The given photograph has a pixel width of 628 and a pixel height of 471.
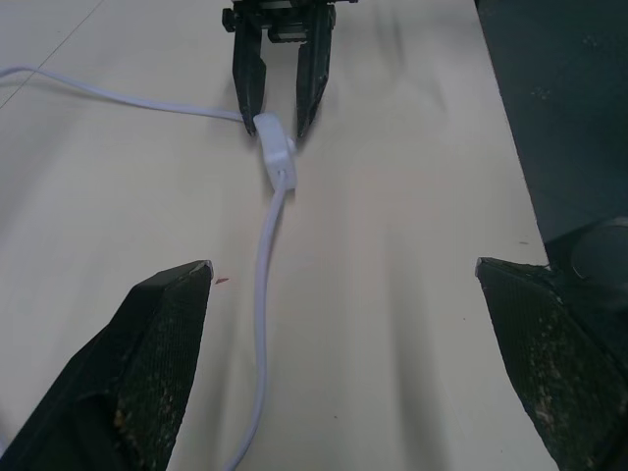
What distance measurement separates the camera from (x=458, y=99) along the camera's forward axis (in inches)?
10.83

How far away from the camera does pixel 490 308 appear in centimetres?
9.5

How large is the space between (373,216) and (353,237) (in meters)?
0.02

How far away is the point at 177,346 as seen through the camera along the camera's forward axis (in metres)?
0.08

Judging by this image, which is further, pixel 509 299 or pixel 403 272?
pixel 403 272

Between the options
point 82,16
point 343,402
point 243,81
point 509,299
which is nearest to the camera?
point 509,299

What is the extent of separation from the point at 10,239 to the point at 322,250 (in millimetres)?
189

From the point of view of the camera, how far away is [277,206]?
22.3cm

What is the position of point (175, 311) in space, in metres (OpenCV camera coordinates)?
(-0.028, 0.015, 0.077)

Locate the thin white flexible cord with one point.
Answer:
[263,293]

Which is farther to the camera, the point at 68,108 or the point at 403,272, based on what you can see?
the point at 68,108

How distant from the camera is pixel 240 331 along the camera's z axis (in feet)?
0.62

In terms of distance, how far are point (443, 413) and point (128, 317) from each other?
14.1 cm

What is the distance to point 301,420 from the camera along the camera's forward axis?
16.4 centimetres

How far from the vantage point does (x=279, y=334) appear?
7.34 inches

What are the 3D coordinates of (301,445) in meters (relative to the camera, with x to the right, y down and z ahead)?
(-0.005, 0.087, 0.159)

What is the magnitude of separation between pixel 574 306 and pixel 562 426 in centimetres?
2.2

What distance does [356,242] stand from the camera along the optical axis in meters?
0.21
